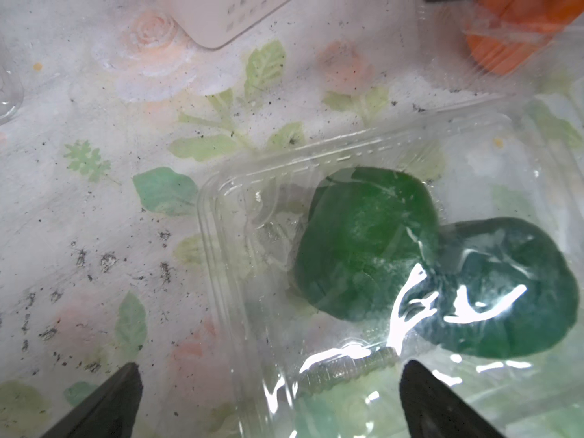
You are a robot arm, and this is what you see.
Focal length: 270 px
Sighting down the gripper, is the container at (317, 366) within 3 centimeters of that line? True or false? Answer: false
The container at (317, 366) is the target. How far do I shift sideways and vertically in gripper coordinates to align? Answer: right: 0.025 meters, then down: 0.049 meters
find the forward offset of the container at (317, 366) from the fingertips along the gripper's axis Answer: 0.041 meters
